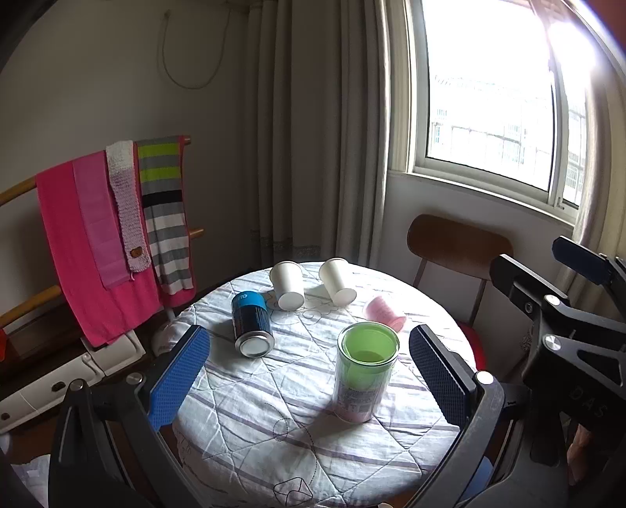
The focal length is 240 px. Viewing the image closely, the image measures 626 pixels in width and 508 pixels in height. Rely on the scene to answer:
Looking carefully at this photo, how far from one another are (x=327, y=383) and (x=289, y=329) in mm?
130

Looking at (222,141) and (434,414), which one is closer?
(434,414)

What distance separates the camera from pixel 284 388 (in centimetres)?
30.5

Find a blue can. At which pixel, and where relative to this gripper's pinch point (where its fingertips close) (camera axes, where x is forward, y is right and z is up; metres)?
(250,330), offset (0.207, -0.083, -0.073)

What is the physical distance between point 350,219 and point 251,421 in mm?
874

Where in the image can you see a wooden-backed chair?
(458,246)

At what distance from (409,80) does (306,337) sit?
1009 mm

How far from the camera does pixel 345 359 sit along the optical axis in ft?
0.713

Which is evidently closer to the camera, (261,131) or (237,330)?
(237,330)

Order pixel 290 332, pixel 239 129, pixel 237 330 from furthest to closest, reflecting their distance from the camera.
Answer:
pixel 239 129 → pixel 290 332 → pixel 237 330

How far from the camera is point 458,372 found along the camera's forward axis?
0.066 metres

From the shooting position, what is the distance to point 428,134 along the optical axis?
88.3 cm

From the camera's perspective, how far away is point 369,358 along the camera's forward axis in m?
0.264

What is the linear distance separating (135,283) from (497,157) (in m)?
1.660

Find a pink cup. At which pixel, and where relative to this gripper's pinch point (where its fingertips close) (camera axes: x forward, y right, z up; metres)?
(384, 313), offset (0.256, 0.131, -0.059)

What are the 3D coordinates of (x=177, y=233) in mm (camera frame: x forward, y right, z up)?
(964, -580, 107)

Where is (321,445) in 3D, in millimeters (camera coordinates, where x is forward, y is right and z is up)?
(226, 17, -226)

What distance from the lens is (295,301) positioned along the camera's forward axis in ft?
1.488

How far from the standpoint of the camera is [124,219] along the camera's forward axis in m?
0.755

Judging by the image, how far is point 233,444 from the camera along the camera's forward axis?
21.9cm
